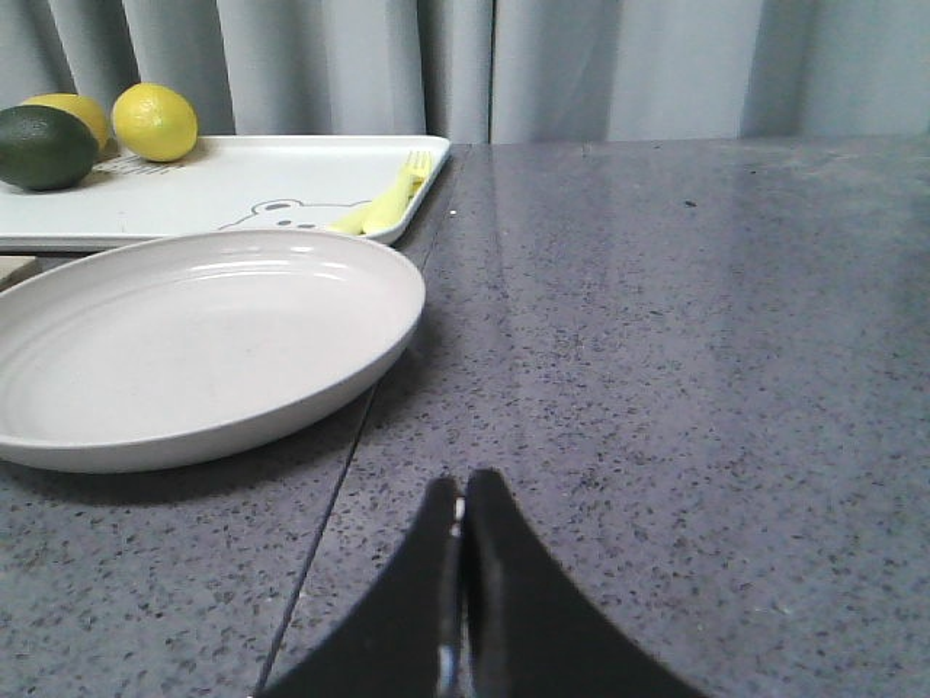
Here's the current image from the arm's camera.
Prompt: What's the camera's distance to the pale yellow fork near (387, 201)? A rough figure will do.
Response: 48 centimetres.

Prompt: From the wrist camera, does the pale yellow fork near (387, 201) show up left or right of the gripper?
Response: Left.

Prompt: camera to the plate near (188, 342) distance pls
A rough figure will do.
Response: 33 centimetres.

Prompt: How far left or right of the fingertips is the plate near (188, 342)? A rough figure will do.
Response: Left: 13 centimetres.

